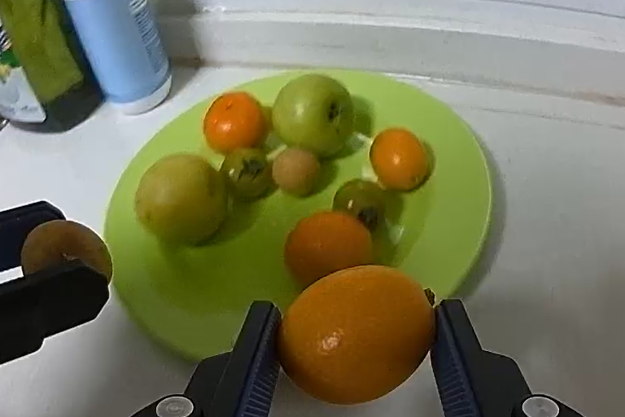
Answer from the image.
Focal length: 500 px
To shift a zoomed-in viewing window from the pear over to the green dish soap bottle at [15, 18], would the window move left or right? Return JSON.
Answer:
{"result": "left"}
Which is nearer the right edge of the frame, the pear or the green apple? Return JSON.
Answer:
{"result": "the green apple"}
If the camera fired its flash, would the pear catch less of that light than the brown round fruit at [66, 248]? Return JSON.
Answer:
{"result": "yes"}
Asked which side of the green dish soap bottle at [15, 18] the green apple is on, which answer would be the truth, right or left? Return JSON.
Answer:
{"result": "right"}
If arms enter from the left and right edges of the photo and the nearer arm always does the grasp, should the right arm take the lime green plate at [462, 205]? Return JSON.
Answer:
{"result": "yes"}
